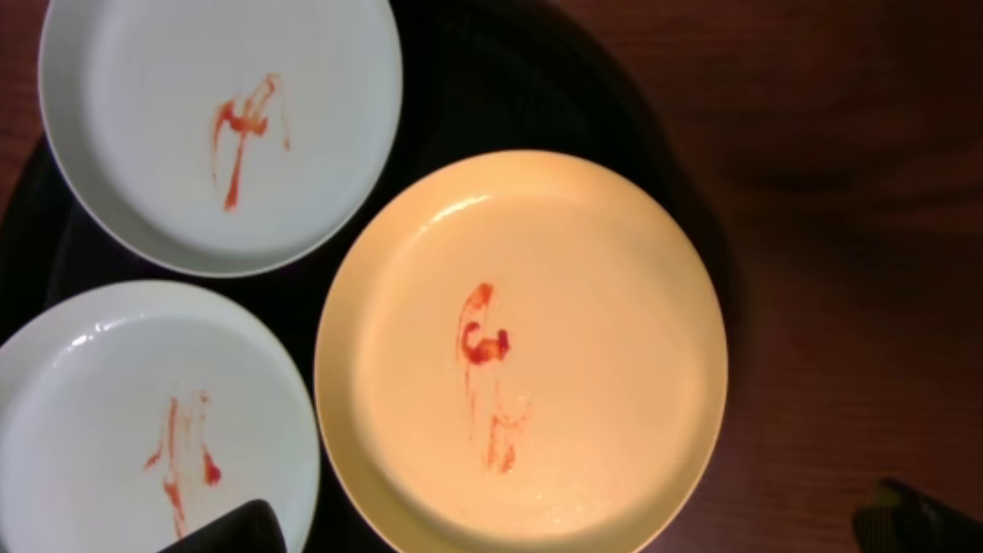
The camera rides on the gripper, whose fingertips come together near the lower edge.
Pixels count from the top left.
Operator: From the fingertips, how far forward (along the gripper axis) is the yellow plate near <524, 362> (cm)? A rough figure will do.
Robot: Still 16 centimeters.
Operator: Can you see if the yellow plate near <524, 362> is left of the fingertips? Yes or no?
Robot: Yes.
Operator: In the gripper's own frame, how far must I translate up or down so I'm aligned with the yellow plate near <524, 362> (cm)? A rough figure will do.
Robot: It's 5 centimeters down.
